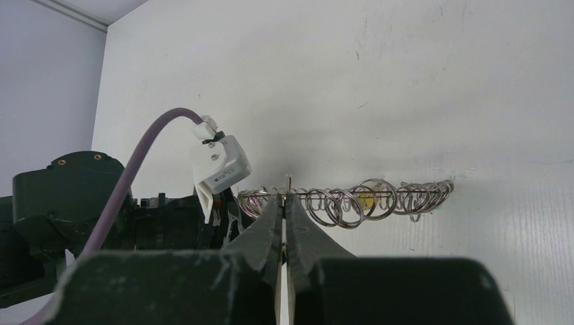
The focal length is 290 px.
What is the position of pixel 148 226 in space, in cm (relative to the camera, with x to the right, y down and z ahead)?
(-12.0, 5.6, 25.3)

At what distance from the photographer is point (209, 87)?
0.541 m

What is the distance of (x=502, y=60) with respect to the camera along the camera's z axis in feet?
0.907

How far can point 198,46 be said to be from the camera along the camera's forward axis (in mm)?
582

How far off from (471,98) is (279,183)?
24.9 centimetres

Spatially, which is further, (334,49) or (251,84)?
(251,84)

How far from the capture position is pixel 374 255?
32.3 centimetres

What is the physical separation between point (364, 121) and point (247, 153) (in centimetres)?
19.1

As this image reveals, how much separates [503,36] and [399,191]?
17.8 centimetres

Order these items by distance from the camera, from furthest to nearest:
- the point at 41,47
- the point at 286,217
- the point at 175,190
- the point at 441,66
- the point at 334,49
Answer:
the point at 41,47, the point at 175,190, the point at 334,49, the point at 441,66, the point at 286,217

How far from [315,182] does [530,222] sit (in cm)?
21.8

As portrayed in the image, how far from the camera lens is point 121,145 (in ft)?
2.375

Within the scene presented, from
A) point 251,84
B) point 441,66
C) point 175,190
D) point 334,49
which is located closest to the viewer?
point 441,66

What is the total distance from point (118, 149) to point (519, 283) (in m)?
0.800

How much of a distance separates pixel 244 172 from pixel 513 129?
24.6cm

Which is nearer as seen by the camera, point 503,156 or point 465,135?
point 503,156

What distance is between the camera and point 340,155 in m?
0.364

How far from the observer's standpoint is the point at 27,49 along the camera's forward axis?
2.502 feet

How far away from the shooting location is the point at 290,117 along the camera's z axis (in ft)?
1.376

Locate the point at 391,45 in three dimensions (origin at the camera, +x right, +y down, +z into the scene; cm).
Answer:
(12.3, -13.8, 34.5)

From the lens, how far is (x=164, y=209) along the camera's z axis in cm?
26.3

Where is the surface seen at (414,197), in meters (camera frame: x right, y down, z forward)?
(0.133, 0.036, 0.304)

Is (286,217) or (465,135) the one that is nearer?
(286,217)
